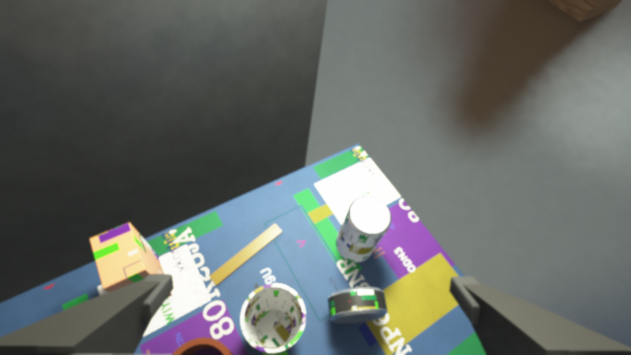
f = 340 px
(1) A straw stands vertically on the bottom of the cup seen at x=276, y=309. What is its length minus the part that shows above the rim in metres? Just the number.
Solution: 0.095
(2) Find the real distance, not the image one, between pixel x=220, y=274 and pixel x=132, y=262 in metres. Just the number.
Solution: 0.155
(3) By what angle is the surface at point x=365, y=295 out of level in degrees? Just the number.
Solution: 5
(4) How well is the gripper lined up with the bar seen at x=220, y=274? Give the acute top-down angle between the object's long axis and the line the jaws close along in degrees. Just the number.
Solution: 45
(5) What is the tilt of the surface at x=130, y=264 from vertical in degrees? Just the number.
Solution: 90
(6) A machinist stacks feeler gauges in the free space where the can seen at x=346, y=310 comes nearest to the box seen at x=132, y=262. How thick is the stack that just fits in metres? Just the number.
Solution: 0.237
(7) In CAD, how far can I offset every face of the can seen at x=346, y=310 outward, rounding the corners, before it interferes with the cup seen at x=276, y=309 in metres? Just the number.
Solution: 0.043
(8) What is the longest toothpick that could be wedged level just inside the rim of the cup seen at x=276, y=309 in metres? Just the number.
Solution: 0.075
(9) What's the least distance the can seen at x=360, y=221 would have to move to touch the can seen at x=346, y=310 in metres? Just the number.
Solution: 0.060
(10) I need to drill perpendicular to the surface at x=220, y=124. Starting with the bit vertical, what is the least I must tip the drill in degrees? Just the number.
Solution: 90
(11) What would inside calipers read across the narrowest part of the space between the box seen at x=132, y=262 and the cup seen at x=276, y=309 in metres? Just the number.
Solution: 0.123
